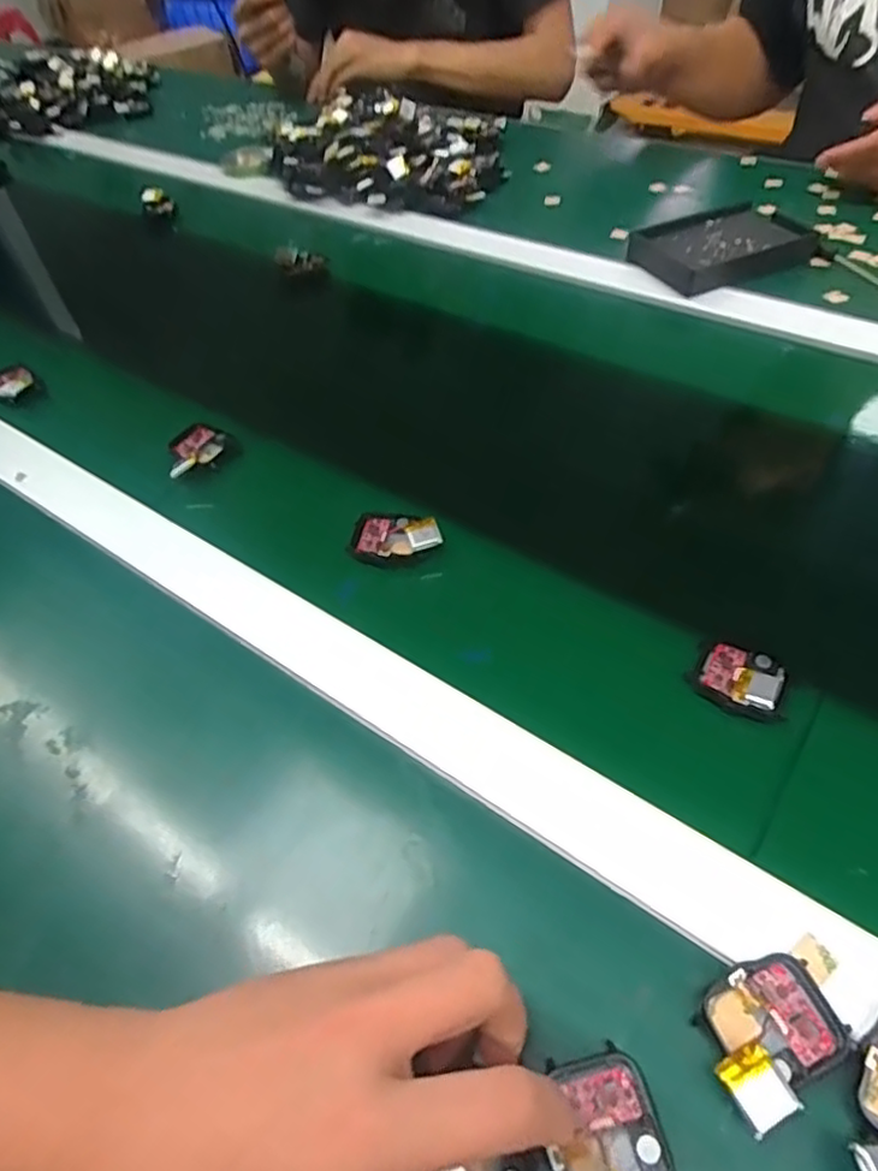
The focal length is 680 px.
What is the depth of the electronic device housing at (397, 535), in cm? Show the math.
Opposite edges: (351, 538), (443, 542)
Actual size ≈ 5.6 cm
Apparent size = sqrt((443 - 351)^2 + (542 - 538)^2) = 92 px
Depth = focal length * actual size / apparent size = 680 * 5.6 / 92 = 41.4 cm
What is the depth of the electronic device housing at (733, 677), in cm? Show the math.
Opposite edges: (696, 668), (784, 693)
Actual size ≈ 4.6 cm
Apparent size = sqrt((784 - 696)^2 + (693 - 668)^2) = 91 px
Depth = focal length * actual size / apparent size = 680 * 4.6 / 91 = 34.4 cm
